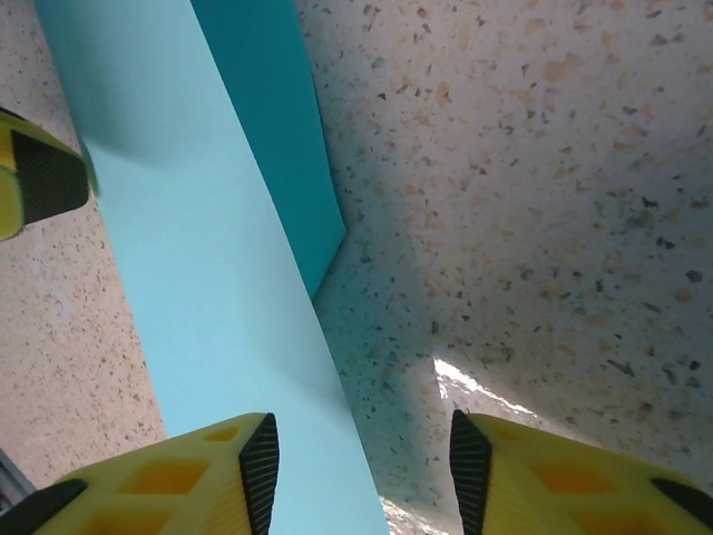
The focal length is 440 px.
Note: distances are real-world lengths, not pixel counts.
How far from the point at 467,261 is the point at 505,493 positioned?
0.180ft

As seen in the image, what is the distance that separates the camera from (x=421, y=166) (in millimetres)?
107

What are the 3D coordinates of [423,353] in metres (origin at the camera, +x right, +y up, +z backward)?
(0.017, -0.022, -0.116)

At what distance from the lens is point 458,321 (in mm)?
109

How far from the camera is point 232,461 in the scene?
6.8 centimetres

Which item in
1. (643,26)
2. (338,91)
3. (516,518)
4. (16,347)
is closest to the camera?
(516,518)

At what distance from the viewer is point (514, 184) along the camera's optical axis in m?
0.096

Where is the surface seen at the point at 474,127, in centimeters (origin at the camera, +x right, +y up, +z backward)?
(2.6, 3.3, -9.9)

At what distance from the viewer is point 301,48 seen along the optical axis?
120 millimetres

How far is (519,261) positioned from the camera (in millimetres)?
98

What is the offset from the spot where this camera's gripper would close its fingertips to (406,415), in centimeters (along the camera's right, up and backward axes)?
(1.2, -0.5, -2.8)

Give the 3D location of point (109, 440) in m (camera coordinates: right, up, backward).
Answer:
(-0.129, -0.087, -0.224)

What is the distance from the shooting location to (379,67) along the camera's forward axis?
109mm

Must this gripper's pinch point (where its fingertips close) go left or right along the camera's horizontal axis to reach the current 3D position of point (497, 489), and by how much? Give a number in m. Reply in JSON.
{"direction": "right", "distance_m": 0.020}

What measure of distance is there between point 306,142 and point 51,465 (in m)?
0.285

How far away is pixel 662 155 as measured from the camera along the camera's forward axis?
81 millimetres

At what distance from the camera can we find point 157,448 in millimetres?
73

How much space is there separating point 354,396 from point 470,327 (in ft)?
0.145

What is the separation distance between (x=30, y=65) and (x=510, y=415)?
256 mm

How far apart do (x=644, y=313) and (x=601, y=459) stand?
0.112ft

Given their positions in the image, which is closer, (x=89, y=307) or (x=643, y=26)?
(x=643, y=26)

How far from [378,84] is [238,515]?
0.323 ft

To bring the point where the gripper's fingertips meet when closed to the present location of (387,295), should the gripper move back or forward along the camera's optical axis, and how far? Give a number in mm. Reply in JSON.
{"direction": "forward", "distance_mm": 26}

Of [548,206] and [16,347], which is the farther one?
[16,347]

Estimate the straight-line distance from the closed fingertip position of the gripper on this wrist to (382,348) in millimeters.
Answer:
33

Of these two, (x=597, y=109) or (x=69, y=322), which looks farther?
(x=69, y=322)

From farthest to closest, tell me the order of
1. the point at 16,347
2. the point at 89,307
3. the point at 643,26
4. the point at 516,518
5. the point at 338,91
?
1. the point at 16,347
2. the point at 89,307
3. the point at 338,91
4. the point at 643,26
5. the point at 516,518
